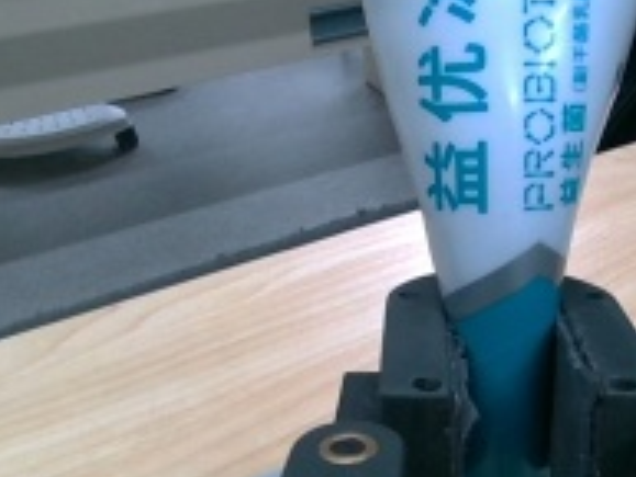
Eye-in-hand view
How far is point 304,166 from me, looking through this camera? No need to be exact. 1.7 m
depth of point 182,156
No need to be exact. 1.8 m
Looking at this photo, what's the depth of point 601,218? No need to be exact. 0.4 m
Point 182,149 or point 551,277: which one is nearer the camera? point 551,277
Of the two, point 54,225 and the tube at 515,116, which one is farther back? point 54,225
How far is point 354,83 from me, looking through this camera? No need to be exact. 2.1 m
